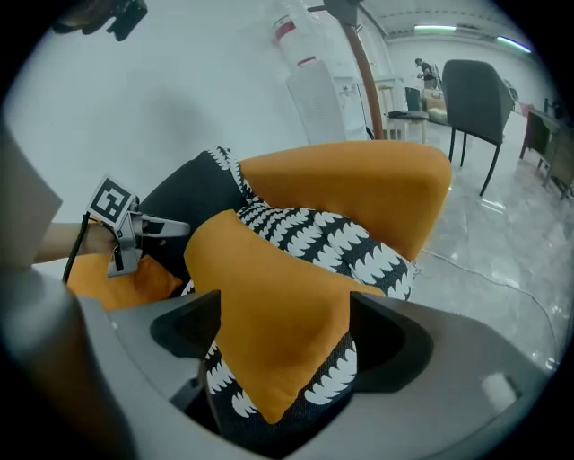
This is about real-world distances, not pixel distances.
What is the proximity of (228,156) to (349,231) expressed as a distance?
494mm

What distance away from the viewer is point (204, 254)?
220 mm

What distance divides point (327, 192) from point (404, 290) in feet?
0.718

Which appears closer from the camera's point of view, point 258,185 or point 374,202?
point 374,202

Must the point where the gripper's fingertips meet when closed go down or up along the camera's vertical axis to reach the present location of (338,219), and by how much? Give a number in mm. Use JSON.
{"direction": "up", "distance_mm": 68}

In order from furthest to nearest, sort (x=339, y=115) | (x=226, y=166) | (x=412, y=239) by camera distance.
(x=339, y=115) > (x=226, y=166) > (x=412, y=239)

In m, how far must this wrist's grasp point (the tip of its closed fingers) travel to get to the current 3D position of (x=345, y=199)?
0.200

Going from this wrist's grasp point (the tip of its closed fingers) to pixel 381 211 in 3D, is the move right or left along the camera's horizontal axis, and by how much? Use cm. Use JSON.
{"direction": "right", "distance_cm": 16.0}

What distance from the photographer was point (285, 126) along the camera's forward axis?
66.2 centimetres

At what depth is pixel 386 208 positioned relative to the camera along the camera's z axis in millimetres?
183

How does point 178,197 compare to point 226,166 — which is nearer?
point 178,197

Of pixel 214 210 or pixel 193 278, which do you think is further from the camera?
pixel 214 210

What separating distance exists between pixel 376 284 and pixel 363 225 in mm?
111

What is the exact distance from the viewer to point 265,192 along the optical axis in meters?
0.447

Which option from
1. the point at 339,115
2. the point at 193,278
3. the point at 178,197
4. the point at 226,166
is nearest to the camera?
the point at 193,278

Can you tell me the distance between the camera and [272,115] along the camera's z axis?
0.590 metres

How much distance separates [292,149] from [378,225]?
0.254 meters

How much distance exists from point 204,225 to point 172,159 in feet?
1.232

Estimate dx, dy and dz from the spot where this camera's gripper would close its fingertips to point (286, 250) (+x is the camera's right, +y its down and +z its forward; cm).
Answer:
(0.7, -0.5, 17.3)

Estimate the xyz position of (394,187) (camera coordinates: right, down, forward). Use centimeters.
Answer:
(15.0, -5.6, 15.6)

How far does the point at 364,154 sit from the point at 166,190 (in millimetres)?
578

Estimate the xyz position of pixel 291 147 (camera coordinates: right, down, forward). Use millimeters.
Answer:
(31, -472, 737)

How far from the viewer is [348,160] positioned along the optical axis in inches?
7.75

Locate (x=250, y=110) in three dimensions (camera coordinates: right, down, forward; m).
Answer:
(-0.171, -0.553, 0.516)

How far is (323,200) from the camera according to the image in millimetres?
279

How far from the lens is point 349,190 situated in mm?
218

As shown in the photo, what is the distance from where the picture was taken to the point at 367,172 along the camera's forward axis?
0.178m
